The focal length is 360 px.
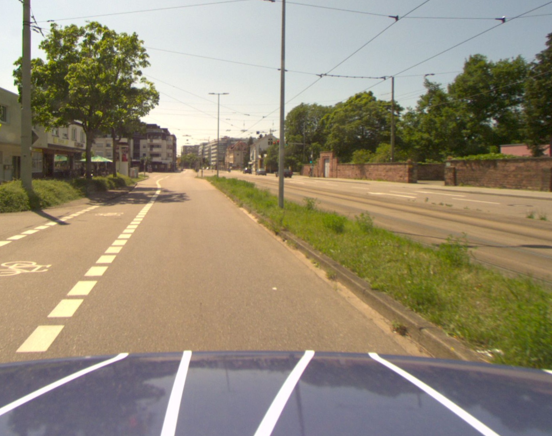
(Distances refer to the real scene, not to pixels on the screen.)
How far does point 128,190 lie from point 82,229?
1619 centimetres

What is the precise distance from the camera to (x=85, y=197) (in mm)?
16824

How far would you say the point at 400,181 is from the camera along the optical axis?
37.8 meters

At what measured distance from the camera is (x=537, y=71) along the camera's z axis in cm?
3099

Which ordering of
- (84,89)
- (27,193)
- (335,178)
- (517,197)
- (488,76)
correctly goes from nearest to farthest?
(27,193), (84,89), (517,197), (335,178), (488,76)

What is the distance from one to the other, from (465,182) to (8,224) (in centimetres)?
3034

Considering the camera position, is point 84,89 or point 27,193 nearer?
point 27,193

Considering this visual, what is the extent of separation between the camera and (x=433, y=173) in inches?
1806

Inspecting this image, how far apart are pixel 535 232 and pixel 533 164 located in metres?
16.6

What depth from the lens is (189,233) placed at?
896 centimetres

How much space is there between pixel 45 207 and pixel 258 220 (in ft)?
27.9

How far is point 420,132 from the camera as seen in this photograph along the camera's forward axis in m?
57.5

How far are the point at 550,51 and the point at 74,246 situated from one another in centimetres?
3562

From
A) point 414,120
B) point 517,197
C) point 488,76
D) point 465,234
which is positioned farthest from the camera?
point 414,120

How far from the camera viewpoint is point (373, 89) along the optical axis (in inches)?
2680

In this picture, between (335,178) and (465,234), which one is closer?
(465,234)

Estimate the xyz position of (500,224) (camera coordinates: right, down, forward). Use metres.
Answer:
(6.34, 0.06, 12.90)

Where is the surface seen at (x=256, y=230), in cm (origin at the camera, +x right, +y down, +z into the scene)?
(-62, 31, 941)

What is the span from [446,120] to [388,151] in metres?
14.9

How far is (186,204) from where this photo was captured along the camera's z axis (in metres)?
15.6

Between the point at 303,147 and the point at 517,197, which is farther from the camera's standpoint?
the point at 303,147

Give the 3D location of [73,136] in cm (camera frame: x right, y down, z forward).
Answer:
(-2278, -898, 3588)

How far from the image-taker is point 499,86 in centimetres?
5455
